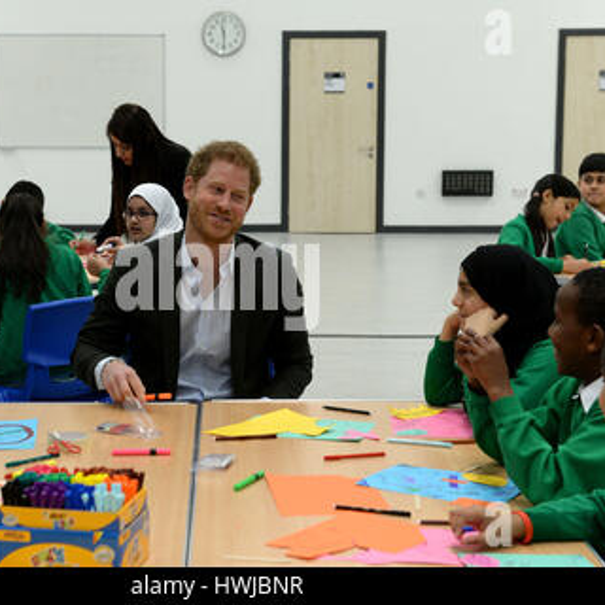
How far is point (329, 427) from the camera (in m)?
2.418
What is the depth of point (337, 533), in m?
1.759
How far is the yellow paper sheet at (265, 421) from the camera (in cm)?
241.6
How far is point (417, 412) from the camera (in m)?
2.594
